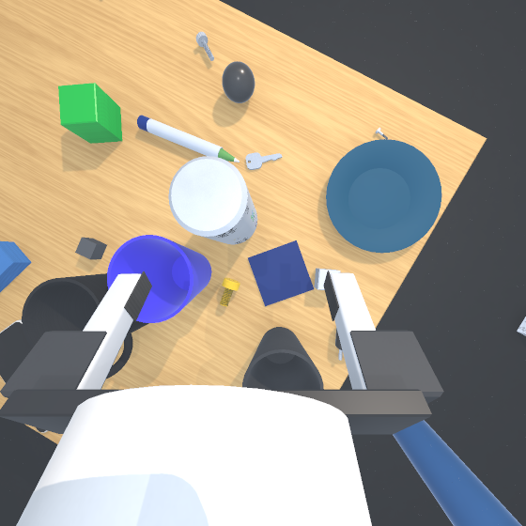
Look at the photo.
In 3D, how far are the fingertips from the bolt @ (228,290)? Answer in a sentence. I'd put it at 19.6 centimeters.
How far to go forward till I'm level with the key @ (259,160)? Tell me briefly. Estimated 24.0 centimeters.
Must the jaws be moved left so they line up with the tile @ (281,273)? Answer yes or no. no
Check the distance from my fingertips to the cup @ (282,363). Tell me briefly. About 24.0 centimeters from the cup @ (282,363).
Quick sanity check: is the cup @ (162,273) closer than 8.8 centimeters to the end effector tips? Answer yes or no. no
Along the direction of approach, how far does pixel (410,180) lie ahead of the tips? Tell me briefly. 21.0 centimeters along the approach axis.
